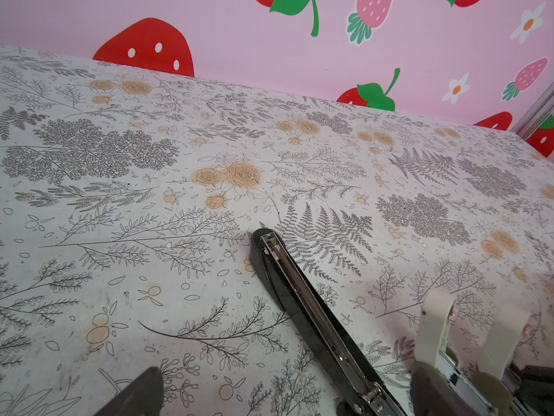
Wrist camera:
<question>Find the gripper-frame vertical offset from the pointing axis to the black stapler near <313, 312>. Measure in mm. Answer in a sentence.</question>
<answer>For the arm to point straight at the black stapler near <313, 312>, its up/down shift in gripper coordinates is 45 millimetres down.</answer>
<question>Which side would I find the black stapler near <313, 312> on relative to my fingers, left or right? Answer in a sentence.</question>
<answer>For alignment with the black stapler near <313, 312>, the direction of travel is right.</answer>
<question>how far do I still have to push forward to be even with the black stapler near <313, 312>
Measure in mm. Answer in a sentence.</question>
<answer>Projected onto the approach axis, the distance from the fingertips to the black stapler near <313, 312> comes to 83 millimetres.</answer>
